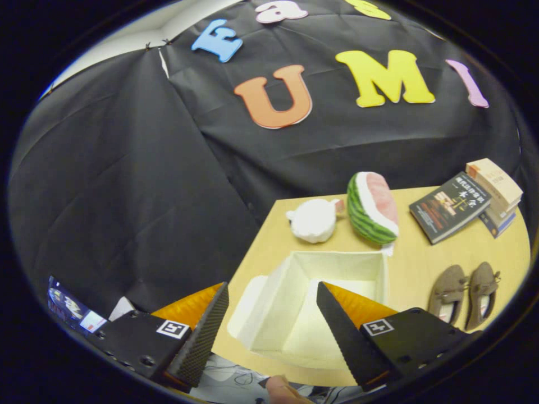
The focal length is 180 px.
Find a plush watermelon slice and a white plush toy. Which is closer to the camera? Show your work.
Plush watermelon slice: pixel (372, 206), depth ≈ 44.1 cm
White plush toy: pixel (313, 220), depth ≈ 53.0 cm
Compare the depths: 44.1 < 53.0
Answer: plush watermelon slice
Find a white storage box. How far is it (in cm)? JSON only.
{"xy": [306, 280], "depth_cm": 41.3}
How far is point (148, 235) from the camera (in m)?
0.638
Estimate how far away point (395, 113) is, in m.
0.498
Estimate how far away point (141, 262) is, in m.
0.600
